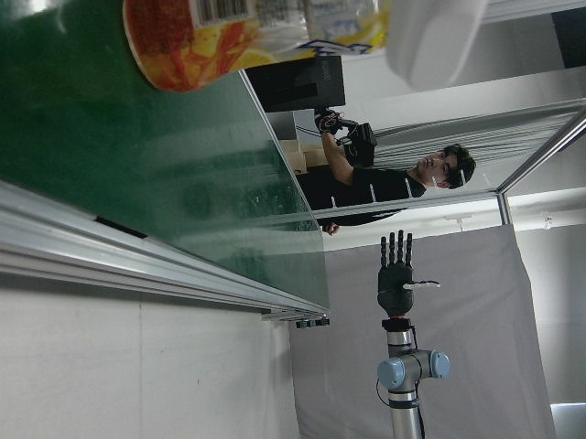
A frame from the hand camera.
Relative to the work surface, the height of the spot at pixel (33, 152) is 0 mm.
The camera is 112 mm above the work surface.
